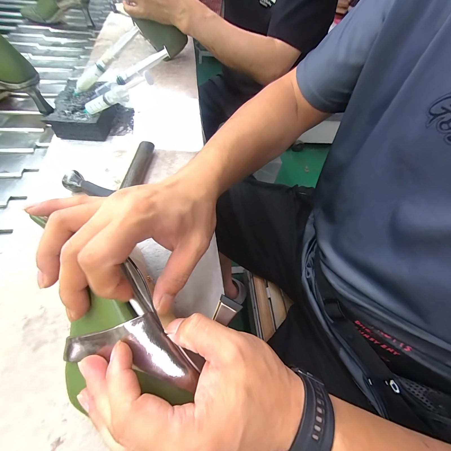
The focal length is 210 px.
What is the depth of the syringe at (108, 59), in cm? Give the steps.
Endpoints: (74, 91), (139, 30)
Real span ≈ 14.8 cm
Span in pixels = √((139 − 74)² + (91 − 30)²) = 89 px
Depth = focal length × real span ÷ span in pixels = 210 × 14.8 ÷ 89 = 34.9 cm
